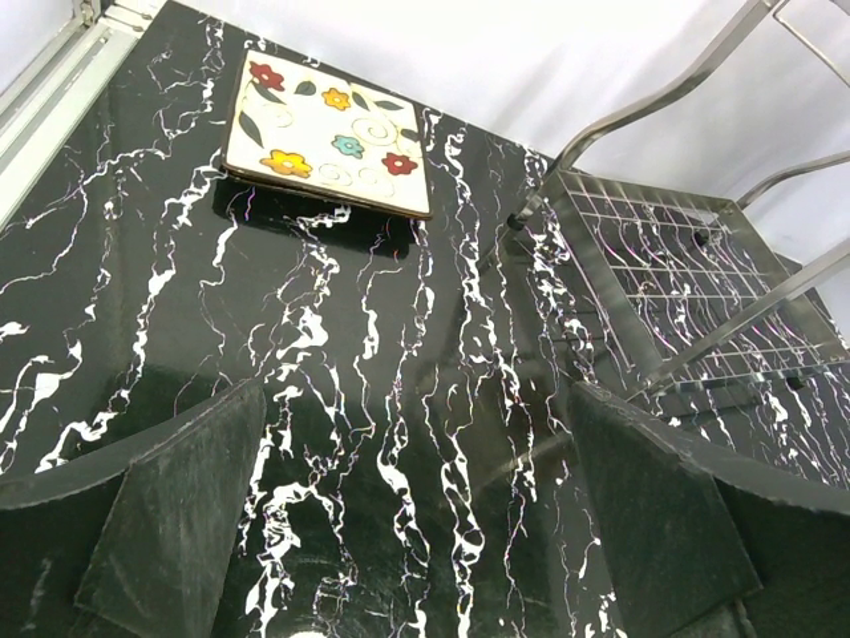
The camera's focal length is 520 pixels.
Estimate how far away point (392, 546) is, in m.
0.371
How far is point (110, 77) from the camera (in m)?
0.505
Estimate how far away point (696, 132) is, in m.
0.741
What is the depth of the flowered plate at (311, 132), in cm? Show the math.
Physical size ≈ 20.5 cm
Edge pixels: (233, 109), (424, 162)
Size in the image = sqrt((424 - 233)^2 + (162 - 109)^2) = 198 px
Distance = focal length * physical size / size in the image = 520 * 20.5 / 198 = 53.8 cm
